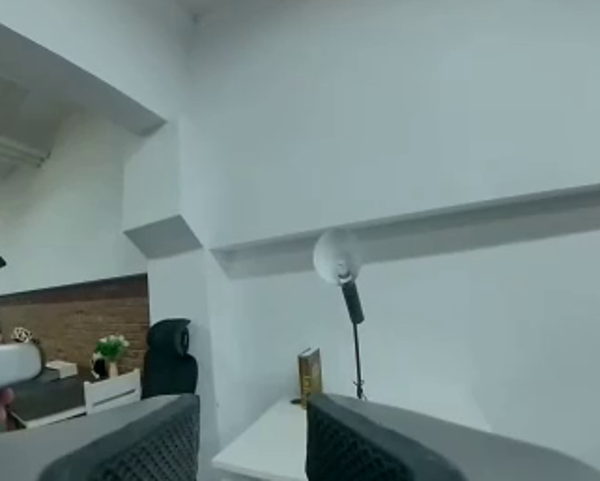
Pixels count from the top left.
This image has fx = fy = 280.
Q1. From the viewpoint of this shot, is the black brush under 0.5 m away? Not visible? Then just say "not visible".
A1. not visible

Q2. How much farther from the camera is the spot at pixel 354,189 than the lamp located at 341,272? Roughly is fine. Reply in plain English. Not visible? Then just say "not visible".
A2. 0.3 m, approximately.

